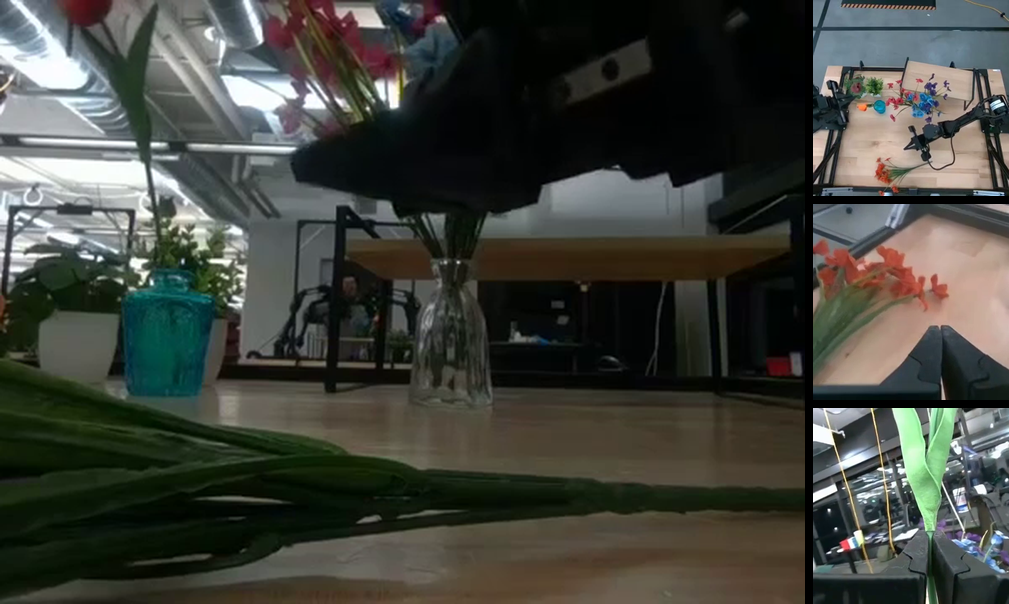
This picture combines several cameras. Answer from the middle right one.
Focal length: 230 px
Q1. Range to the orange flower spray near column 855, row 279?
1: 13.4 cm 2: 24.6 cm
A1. 2

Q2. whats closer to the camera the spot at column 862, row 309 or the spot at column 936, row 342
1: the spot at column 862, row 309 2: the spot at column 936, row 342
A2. 2

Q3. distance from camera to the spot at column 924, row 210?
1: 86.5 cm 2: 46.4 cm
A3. 2

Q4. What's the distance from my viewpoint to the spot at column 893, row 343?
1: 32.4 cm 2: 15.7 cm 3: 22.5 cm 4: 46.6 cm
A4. 3

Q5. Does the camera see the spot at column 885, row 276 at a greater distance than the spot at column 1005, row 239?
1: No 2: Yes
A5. 1

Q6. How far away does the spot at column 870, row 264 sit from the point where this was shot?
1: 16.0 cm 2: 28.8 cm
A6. 2

